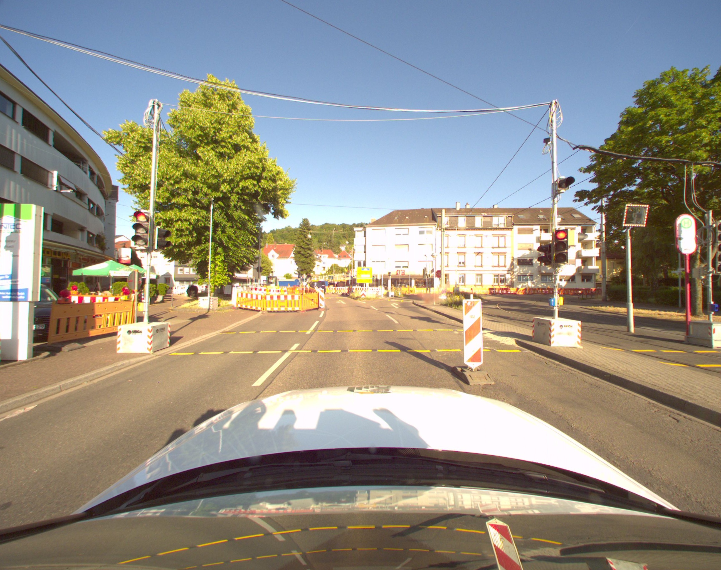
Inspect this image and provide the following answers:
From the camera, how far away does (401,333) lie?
8351 millimetres

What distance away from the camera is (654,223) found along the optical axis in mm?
14805

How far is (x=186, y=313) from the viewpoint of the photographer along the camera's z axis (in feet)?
44.5

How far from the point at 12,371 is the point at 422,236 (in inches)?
1866

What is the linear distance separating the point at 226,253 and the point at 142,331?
11636 millimetres

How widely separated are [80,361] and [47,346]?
1.86 metres

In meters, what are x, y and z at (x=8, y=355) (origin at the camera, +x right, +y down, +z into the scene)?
(-6.91, 1.38, 5.22)

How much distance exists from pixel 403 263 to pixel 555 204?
42.3 meters

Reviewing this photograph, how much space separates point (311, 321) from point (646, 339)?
436 inches

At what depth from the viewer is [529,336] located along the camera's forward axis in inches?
295

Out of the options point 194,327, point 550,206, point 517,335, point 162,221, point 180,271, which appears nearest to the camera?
point 550,206

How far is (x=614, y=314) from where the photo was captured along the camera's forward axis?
1508 centimetres

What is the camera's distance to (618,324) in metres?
11.4

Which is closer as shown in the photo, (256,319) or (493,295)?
(256,319)

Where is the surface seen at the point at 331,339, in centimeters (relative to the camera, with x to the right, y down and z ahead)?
(-96, 156, 765)

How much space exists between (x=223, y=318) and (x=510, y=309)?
1702 cm

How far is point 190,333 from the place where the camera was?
8.80m

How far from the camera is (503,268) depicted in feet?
154

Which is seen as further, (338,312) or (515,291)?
(515,291)

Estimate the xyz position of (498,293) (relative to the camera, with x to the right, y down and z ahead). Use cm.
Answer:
(2017, 145, 4092)

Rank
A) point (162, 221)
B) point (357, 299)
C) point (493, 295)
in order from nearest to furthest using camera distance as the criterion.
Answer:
point (162, 221) < point (357, 299) < point (493, 295)

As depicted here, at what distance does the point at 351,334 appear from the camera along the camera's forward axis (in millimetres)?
8213

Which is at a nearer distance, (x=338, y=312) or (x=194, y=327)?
(x=194, y=327)
